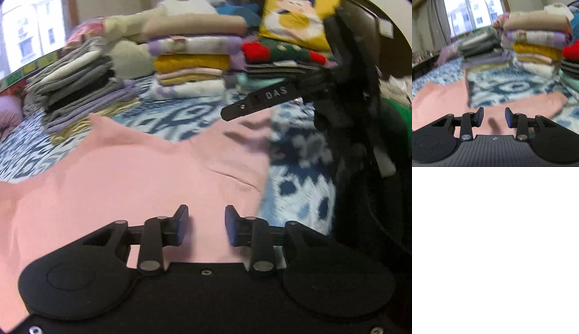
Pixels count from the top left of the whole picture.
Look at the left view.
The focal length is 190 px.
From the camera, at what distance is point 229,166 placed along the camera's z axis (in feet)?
0.731

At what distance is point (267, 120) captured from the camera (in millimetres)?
302

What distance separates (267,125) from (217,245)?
21.3 centimetres

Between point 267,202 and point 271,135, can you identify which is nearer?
point 267,202

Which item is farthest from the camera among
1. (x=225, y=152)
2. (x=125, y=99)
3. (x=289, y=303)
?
(x=125, y=99)

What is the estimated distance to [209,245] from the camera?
0.147m

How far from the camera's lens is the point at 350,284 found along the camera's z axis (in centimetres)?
4.1

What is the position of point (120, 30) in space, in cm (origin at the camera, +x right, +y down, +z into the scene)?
(-37.5, -58.7, 61.9)

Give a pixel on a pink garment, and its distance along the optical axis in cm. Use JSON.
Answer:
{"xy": [133, 177], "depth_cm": 22.8}

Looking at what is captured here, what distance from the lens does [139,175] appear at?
0.755ft

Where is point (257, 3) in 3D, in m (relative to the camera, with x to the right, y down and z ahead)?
(0.277, -0.885, 0.745)

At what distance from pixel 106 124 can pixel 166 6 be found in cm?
92.0

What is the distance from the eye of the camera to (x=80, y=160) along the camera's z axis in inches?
10.91

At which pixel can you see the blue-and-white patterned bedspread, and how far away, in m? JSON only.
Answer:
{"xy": [159, 120], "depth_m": 0.372}

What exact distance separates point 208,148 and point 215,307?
0.218 meters

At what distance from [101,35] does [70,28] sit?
1.150 m

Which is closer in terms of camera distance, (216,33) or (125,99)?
(216,33)

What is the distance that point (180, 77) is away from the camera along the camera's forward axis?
44.9cm

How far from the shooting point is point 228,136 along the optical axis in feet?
0.875
